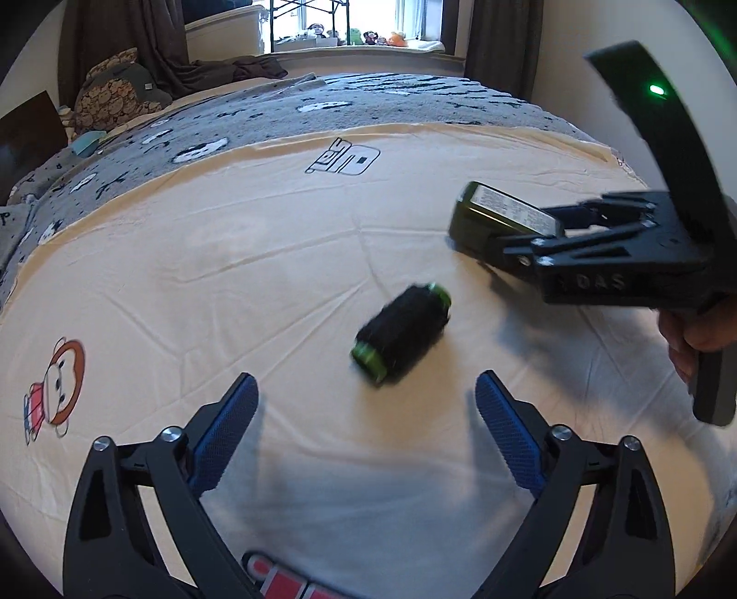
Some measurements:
Is the spot at pixel column 218, row 240 farther from the camera than the spot at pixel column 225, row 325? (Y/N)
Y
Say the depth of the spot at pixel column 540, row 154. Measure in centimeters. Leave out the unit.
33
How far is the spot at pixel column 391, row 89 from me, looking through this camera? Measure in centimeters. Leave out the unit.
60
closer to camera: the spot at pixel column 235, row 200 or the spot at pixel column 237, row 415?
spot at pixel column 237, row 415
What's the range from the camera to the spot at pixel column 395, row 211? Measure in centimeters. Leave out the unit.
21
